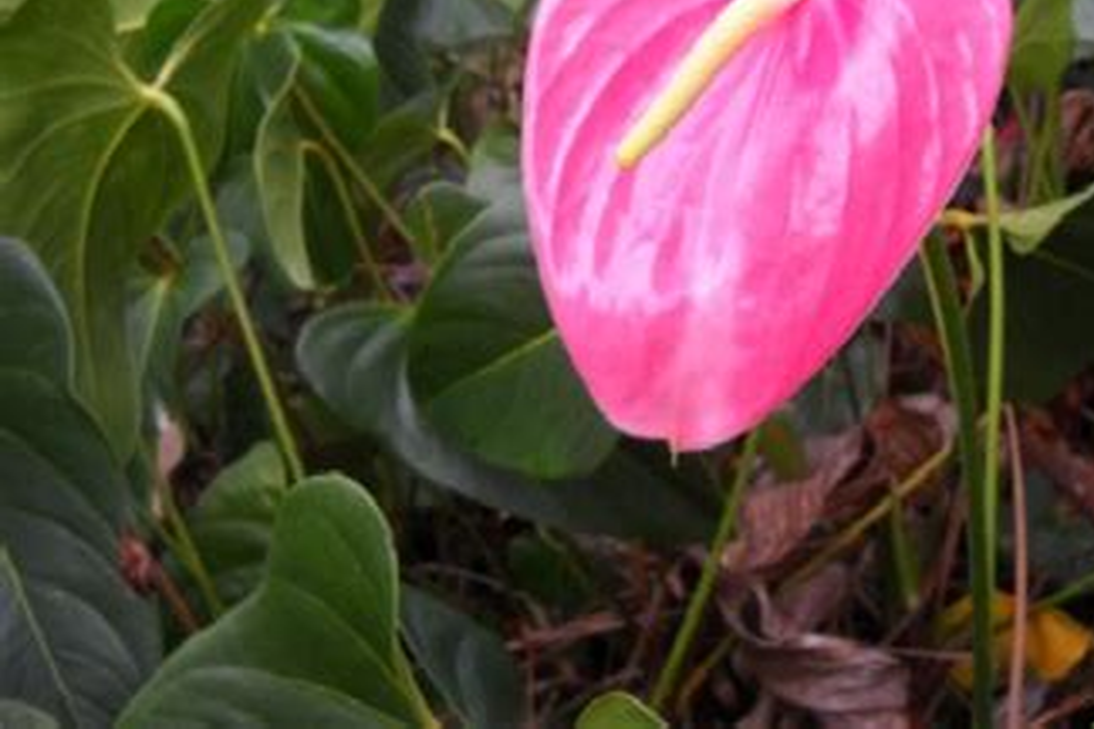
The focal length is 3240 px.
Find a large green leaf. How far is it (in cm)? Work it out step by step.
Pixel: (565, 504)
Edges: (298, 349), (700, 538)
Size in the image = √((700 - 298)² + (538 - 349)²) = 444 px
Physical size ≈ 12.9 cm
Distance = focal length · physical size / size in the image = 3240 · 12.9 / 444 = 94.1 cm
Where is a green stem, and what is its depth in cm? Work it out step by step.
Pixel: (994, 413)
Edges: (987, 717), (994, 136)
Size in the image = √((994 - 987)² + (717 - 136)²) = 581 px
Physical size ≈ 16.4 cm
Distance = focal length · physical size / size in the image = 3240 · 16.4 / 581 = 91.5 cm
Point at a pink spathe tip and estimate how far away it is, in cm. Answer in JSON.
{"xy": [754, 136], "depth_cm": 70.9}
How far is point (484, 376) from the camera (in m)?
0.91
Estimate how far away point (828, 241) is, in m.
0.69
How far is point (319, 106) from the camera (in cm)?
99.4
